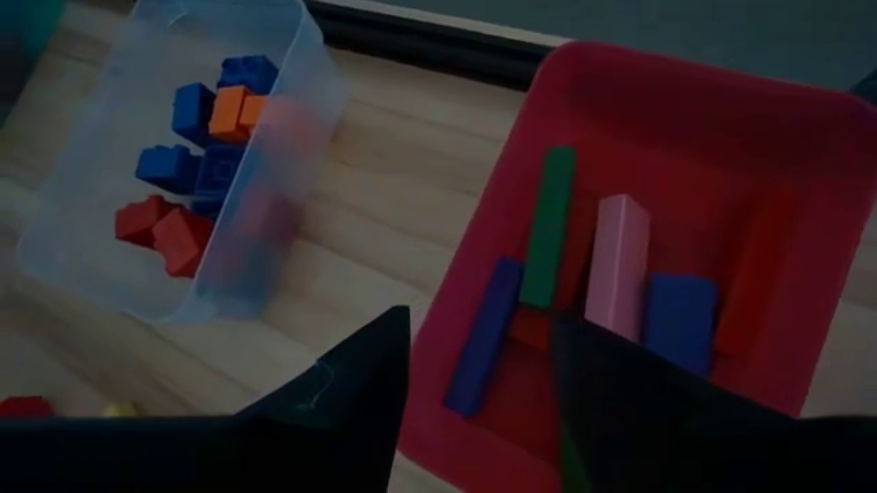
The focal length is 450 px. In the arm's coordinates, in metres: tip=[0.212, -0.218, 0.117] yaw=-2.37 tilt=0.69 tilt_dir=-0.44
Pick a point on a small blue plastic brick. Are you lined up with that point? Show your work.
Small blue plastic brick: pixel (480, 355)
Going straight down, the gripper lands at: (533, 350)
Offset right in the picture ≈ -0.021 m
Offset up in the picture ≈ -0.003 m
Picture right, in the arm's axes = (cos(yaw), sin(yaw)) = (cos(-2.37), sin(-2.37)) = (-0.717, -0.697)
Picture up, in the arm's axes = (-sin(yaw), cos(yaw)) = (0.697, -0.717)
Move = offset right × picture right + offset up × picture up = -0.021 × (-0.717, -0.697) + (-0.003) × (0.697, -0.717) = (0.013, 0.017) m
Target = tip + move = (0.212, -0.218) + (0.013, 0.017) = (0.225, -0.201) m
Distance to move = √(0.013² + 0.017²) = 0.021 m
Lined up (within 0.02 m)? 0.021 ≥ 0.02, so no
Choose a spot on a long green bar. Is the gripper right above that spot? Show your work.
Long green bar: pixel (558, 170)
Going straight down, the gripper lands at: (533, 350)
Offset right in the picture ≈ 0.019 m
Offset up in the picture ≈ 0.078 m
Picture right, in the arm's axes = (cos(yaw), sin(yaw)) = (cos(-2.37), sin(-2.37)) = (-0.717, -0.697)
Picture up, in the arm's axes = (-sin(yaw), cos(yaw)) = (0.697, -0.717)
Move = offset right × picture right + offset up × picture up = 0.019 × (-0.717, -0.697) + 0.078 × (0.697, -0.717) = (0.041, -0.069) m
Target = tip + move = (0.212, -0.218) + (0.041, -0.069) = (0.253, -0.287) m
Distance to move = √(0.041² + (-0.069)²) = 0.080 m
Lined up (within 0.02 m)? 0.080 ≥ 0.02, so no
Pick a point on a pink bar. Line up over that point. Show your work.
Pink bar: pixel (613, 303)
Going straight down, the gripper lands at: (533, 350)
Offset right in the picture ≈ 0.037 m
Offset up in the picture ≈ 0.018 m
Picture right, in the arm's axes = (cos(yaw), sin(yaw)) = (cos(-2.37), sin(-2.37)) = (-0.717, -0.697)
Picture up, in the arm's axes = (-sin(yaw), cos(yaw)) = (0.697, -0.717)
Move = offset right × picture right + offset up × picture up = 0.037 × (-0.717, -0.697) + 0.018 × (0.697, -0.717) = (-0.014, -0.039) m
Target = tip + move = (0.212, -0.218) + (-0.014, -0.039) = (0.198, -0.257) m
Distance to move = √((-0.014)² + (-0.039)²) = 0.041 m
Already lined up (within 0.02 m)? 0.041 ≥ 0.02, so no
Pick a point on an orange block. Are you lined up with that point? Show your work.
Orange block: pixel (226, 129)
Going straight down, the gripper lands at: (533, 350)
Offset right in the picture ≈ -0.173 m
Offset up in the picture ≈ 0.131 m
Picture right, in the arm's axes = (cos(yaw), sin(yaw)) = (cos(-2.37), sin(-2.37)) = (-0.717, -0.697)
Picture up, in the arm's axes = (-sin(yaw), cos(yaw)) = (0.697, -0.717)
Move = offset right × picture right + offset up × picture up = -0.173 × (-0.717, -0.697) + 0.131 × (0.697, -0.717) = (0.215, 0.027) m
Target = tip + move = (0.212, -0.218) + (0.215, 0.027) = (0.427, -0.191) m
Distance to move = √(0.215² + 0.027²) = 0.217 m
Lined up (within 0.02 m)? 0.217 ≥ 0.02, so no
